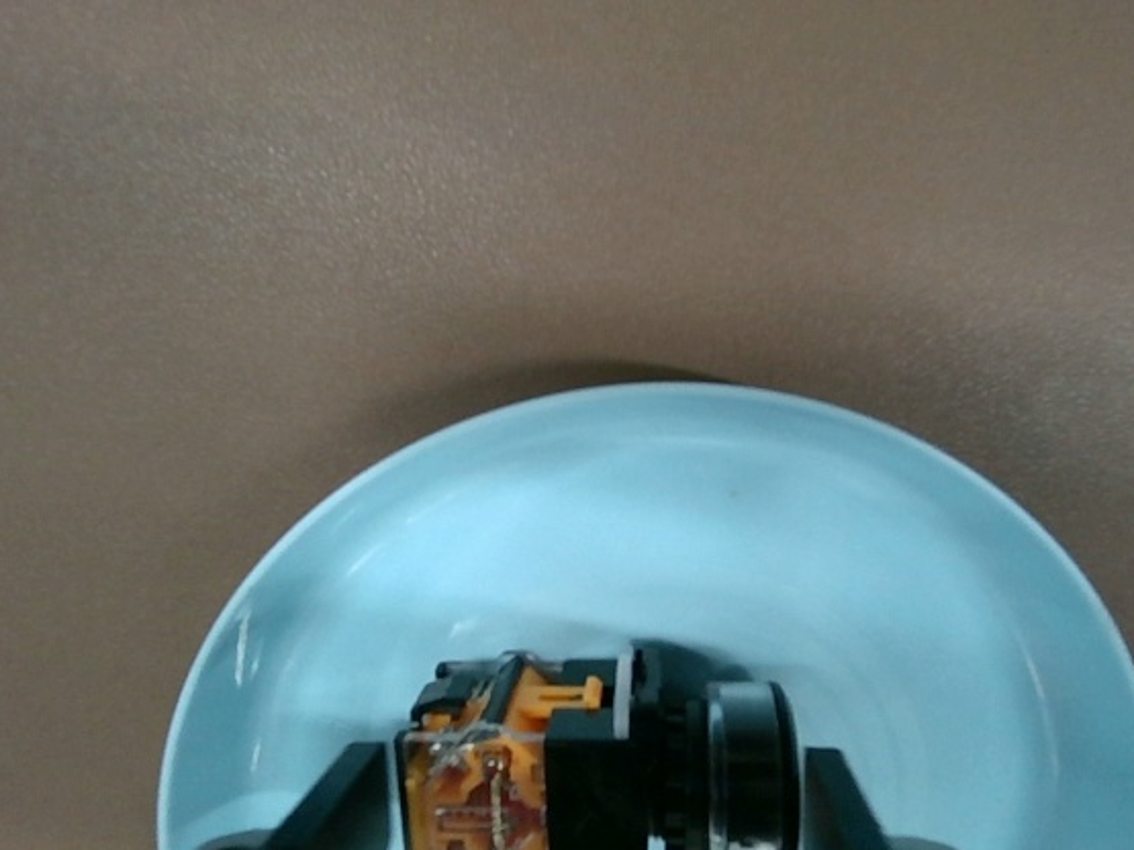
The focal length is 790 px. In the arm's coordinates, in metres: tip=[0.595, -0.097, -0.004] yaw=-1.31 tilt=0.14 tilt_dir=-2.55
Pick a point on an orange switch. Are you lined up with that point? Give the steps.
Orange switch: at (577, 789)
Spot straight below the gripper: (594, 790)
Gap right in the image ~ -0.001 m
Gap up in the image ~ 0.022 m
Image right, in the arm's axes = (cos(yaw), sin(yaw)) = (cos(-1.31), sin(-1.31)) = (0.258, -0.966)
Image up, in the arm's axes = (-sin(yaw), cos(yaw)) = (0.966, 0.258)
Move = gap right * image right + gap up * image up = -0.001 * (0.258, -0.966) + 0.022 * (0.966, 0.258) = (0.021, 0.007) m
Target = tip + move = (0.595, -0.097) + (0.021, 0.007) = (0.616, -0.090) m
Distance to move = sqrt(0.021**2 + 0.007**2) = 0.022 m
Lined up (within 0.02 m)? 0.022 >= 0.02, so no
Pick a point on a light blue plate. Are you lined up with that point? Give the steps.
Light blue plate: at (697, 513)
Spot straight below the gripper: (594, 790)
Gap right in the image ~ 0.022 m
Gap up in the image ~ 0.062 m
Image right, in the arm's axes = (cos(yaw), sin(yaw)) = (cos(-1.31), sin(-1.31)) = (0.258, -0.966)
Image up, in the arm's axes = (-sin(yaw), cos(yaw)) = (0.966, 0.258)
Move = gap right * image right + gap up * image up = 0.022 * (0.258, -0.966) + 0.062 * (0.966, 0.258) = (0.066, -0.005) m
Target = tip + move = (0.595, -0.097) + (0.066, -0.005) = (0.661, -0.102) m
Distance to move = sqrt(0.066**2 + (-0.005)**2) = 0.066 m
Lined up (within 0.02 m)? 0.066 >= 0.02, so no
